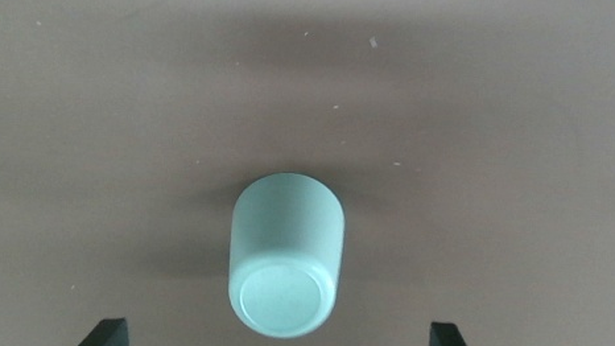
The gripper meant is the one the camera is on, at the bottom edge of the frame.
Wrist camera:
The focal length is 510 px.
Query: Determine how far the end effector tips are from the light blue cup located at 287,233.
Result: 0.118 meters
